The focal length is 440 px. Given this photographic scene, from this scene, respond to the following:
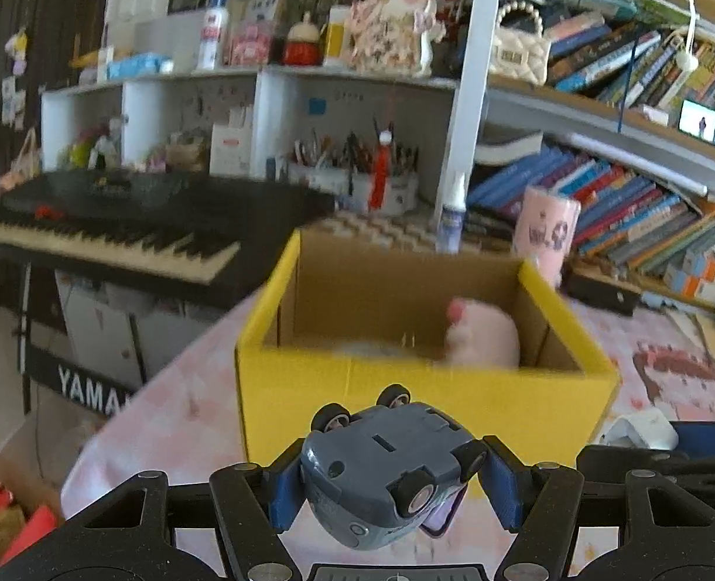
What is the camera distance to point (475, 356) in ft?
1.179

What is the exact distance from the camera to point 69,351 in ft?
4.588

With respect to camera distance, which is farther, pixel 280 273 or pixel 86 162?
pixel 86 162

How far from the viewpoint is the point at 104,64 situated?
899 millimetres

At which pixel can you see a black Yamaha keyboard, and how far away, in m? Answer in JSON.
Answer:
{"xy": [105, 224], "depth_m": 0.710}

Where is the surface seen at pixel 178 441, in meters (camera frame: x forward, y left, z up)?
(0.311, 0.144, -0.114)

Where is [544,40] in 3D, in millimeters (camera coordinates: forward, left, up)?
(584, -290, 419)

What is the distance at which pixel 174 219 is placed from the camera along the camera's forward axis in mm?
712

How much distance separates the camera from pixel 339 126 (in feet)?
3.302

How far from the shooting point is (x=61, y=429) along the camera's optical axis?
3.463ft

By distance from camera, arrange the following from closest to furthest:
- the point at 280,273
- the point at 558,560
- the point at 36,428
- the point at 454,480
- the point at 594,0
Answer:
the point at 558,560
the point at 454,480
the point at 280,273
the point at 594,0
the point at 36,428

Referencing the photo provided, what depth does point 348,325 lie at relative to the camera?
1.506 ft

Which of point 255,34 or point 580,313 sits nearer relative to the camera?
point 580,313

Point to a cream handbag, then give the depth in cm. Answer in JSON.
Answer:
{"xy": [521, 51], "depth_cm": 60.3}

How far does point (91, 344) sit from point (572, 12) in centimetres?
152.9

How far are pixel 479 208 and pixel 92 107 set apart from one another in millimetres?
1213

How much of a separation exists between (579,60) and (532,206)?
1.043 feet

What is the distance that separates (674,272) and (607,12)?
1.642 feet

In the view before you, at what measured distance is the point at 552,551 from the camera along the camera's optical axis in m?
0.057
